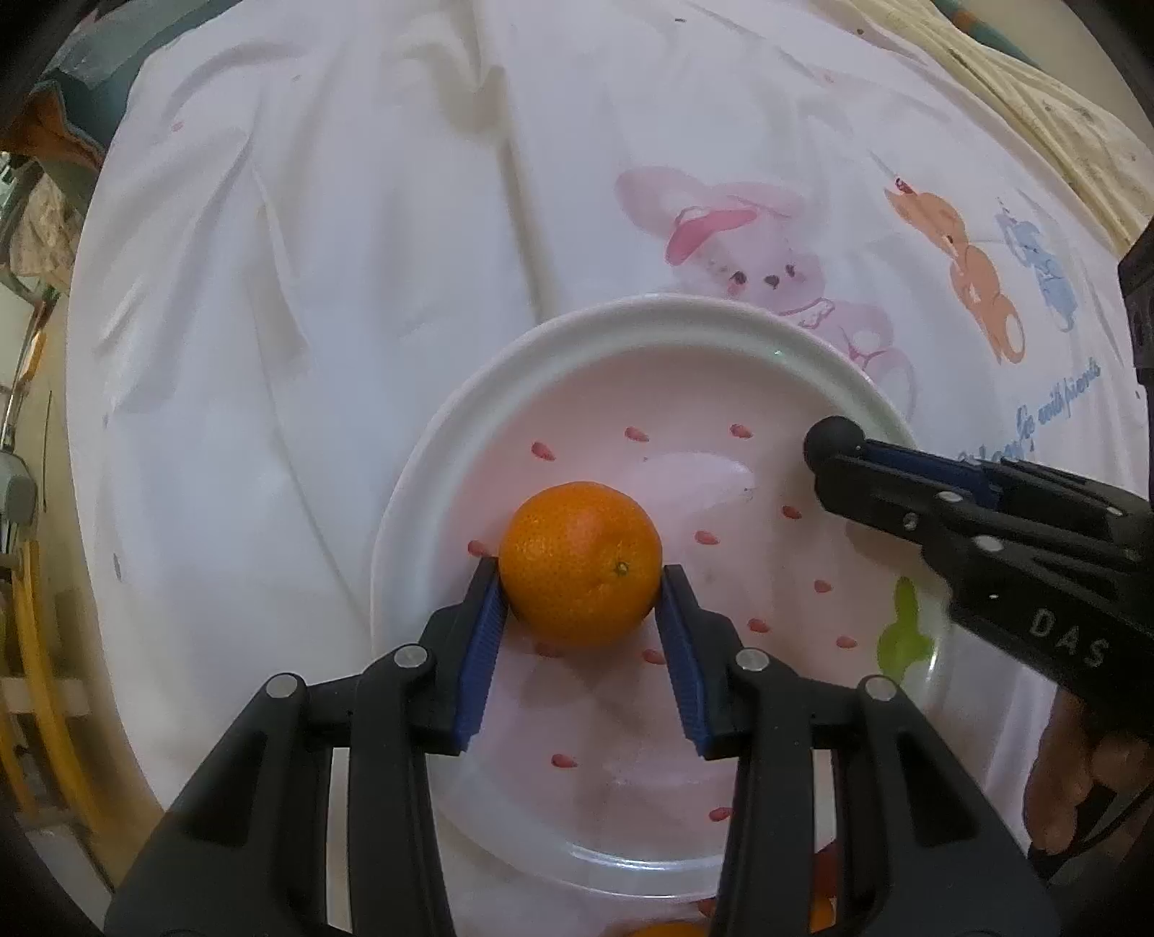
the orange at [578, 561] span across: 42 millimetres
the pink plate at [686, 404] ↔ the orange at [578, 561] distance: 75 millimetres
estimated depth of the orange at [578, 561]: 103 millimetres
